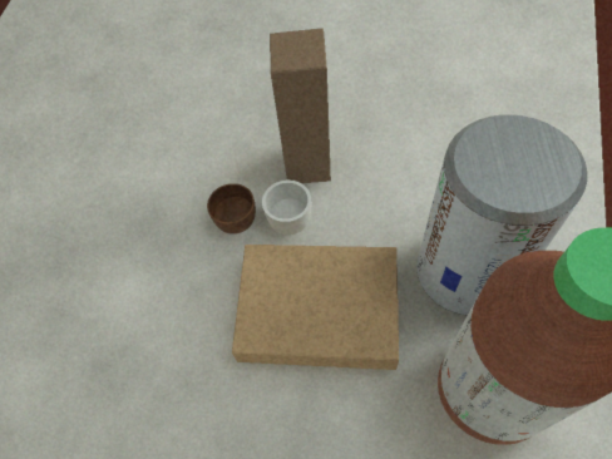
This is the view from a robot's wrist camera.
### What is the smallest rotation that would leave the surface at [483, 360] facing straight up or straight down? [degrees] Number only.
90

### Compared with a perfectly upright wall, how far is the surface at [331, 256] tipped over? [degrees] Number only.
90

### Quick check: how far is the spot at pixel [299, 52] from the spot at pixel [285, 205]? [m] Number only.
0.116

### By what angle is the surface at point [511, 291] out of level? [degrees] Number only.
59

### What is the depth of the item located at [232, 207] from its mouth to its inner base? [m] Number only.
0.014

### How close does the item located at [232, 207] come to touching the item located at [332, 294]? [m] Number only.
0.020

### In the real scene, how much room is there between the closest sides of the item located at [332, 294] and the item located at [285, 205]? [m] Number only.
0.017

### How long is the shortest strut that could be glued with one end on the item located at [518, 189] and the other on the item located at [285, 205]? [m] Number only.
0.080

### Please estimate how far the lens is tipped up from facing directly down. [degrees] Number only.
31

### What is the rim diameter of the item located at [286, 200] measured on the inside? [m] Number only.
0.030

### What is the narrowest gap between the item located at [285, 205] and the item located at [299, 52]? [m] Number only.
0.012

